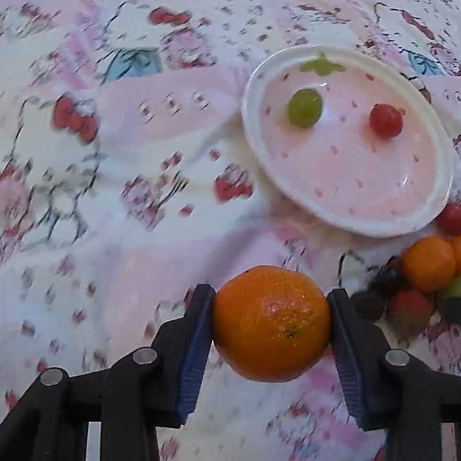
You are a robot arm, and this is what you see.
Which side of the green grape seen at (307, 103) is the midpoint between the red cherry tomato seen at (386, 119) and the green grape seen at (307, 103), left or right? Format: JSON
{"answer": "right"}
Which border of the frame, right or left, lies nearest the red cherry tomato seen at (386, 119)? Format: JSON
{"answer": "right"}
